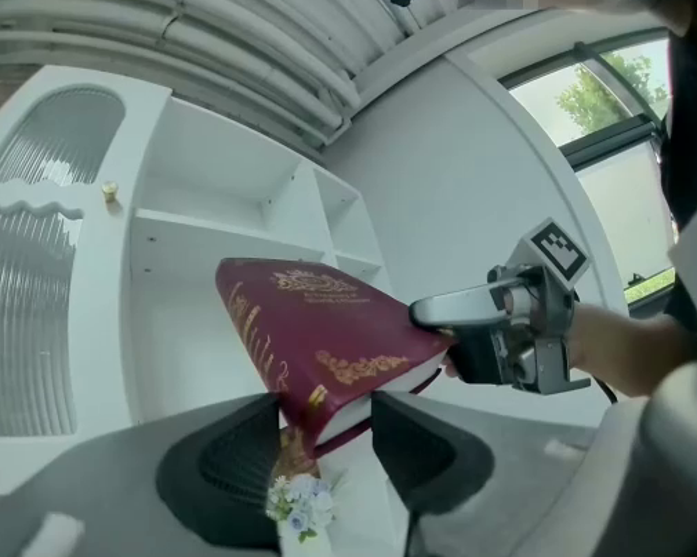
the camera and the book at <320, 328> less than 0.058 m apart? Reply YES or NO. NO
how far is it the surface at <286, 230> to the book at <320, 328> around 0.520 m
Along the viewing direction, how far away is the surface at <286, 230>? around 0.589 m
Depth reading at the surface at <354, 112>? around 1.100 m
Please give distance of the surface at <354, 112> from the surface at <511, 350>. around 1.427 m
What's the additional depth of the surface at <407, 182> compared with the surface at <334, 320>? around 0.875 m
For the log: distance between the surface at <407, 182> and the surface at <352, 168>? around 0.391 m
